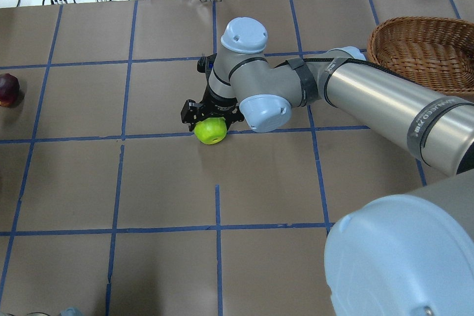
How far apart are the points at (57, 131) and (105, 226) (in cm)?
29.6
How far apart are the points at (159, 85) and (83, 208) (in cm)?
37.8
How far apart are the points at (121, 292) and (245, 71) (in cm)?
53.6
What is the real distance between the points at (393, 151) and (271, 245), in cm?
37.8
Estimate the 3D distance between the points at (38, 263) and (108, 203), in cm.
19.7
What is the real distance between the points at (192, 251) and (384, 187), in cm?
46.9
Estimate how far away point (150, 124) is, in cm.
90.6
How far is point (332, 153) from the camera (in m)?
0.845
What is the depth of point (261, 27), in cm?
59.3
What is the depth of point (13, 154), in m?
0.894
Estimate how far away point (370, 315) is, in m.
0.233
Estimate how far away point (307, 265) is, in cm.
74.3
